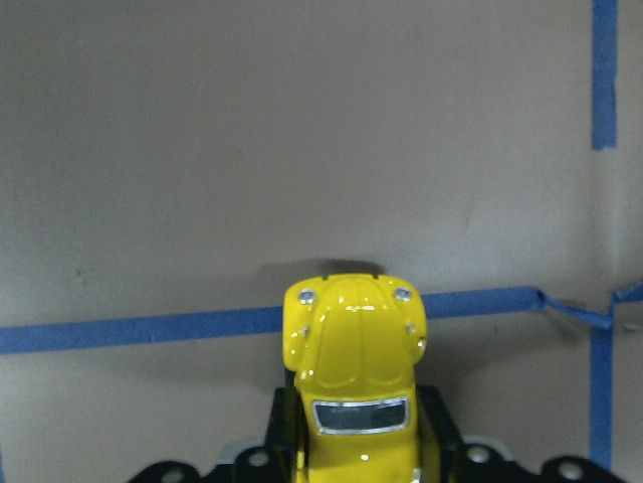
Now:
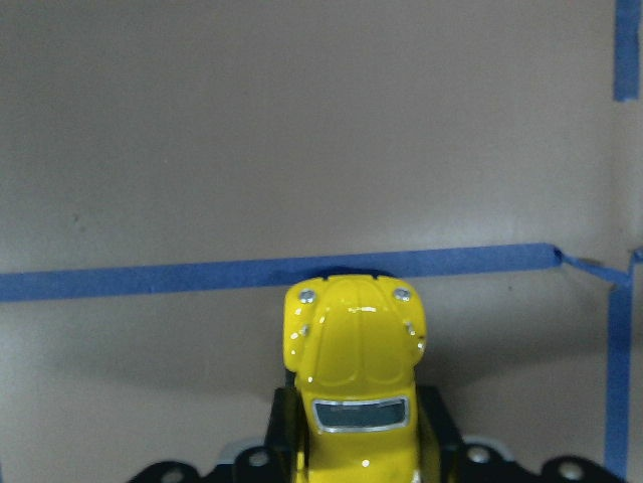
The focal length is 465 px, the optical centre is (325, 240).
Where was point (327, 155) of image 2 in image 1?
[318, 207]
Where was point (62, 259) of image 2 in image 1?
[65, 311]
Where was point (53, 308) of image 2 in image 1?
[57, 358]
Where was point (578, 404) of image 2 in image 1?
[562, 437]
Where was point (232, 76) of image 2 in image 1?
[226, 135]
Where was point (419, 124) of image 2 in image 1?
[406, 176]
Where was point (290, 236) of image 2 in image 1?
[284, 285]
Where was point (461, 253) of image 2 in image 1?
[448, 297]
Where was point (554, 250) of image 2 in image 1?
[537, 292]
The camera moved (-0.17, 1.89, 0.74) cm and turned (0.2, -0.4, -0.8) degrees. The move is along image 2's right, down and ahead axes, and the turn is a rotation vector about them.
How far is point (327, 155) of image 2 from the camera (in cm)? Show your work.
Same point in image 1: (318, 207)
Lens distortion: small
Corrected for the turn = (318, 207) rotated by (-0.2, 0.4, 0.8) degrees = (322, 209)
Disparity in y = 209 - 155 = 54 px
Pixels from centre = 209 - 240 = -31 px
Depth = (focal length * move down - pixels from centre * move ahead) / disparity = (465 * 1.89 - (-31) * 0.74) / 54 = (878.85 - (-22.94)) / 54 = 901.79 / 54 = 16.7 cm
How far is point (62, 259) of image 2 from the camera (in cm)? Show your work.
Same point in image 1: (65, 311)
Lens distortion: small
Corrected for the turn = (65, 311) rotated by (-0.2, 0.4, 0.8) degrees = (68, 309)
Disparity in y = 309 - 259 = 50 px
Pixels from centre = 309 - 240 = 69 px
Depth = (focal length * move down - pixels from centre * move ahead) / disparity = (465 * 1.89 - 69 * 0.74) / 50 = (878.85 - 51.06) / 50 = 827.79 / 50 = 16.6 cm
